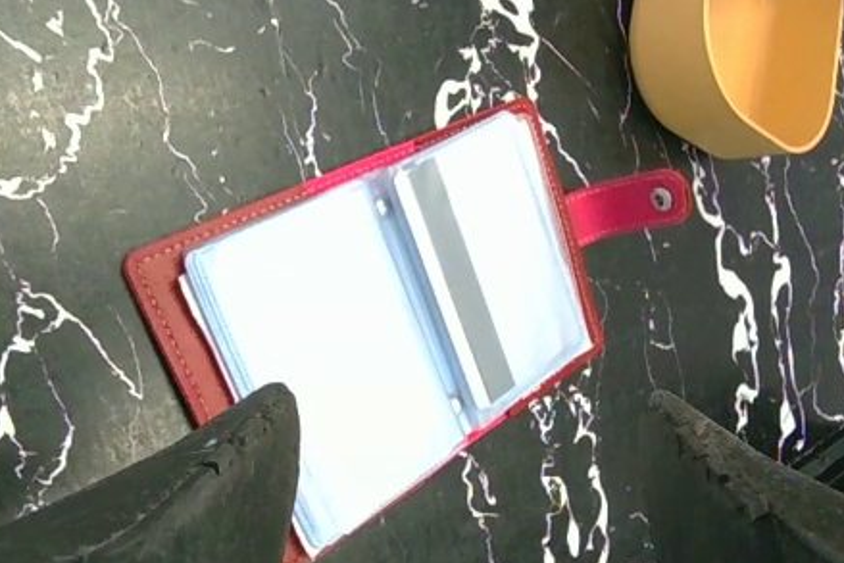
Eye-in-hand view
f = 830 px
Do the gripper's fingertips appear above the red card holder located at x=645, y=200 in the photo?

No.

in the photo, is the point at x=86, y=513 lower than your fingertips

Yes.

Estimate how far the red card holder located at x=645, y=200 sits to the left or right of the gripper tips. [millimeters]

Right by 64 mm.

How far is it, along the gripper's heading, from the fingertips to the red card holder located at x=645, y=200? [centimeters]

14.5 cm.

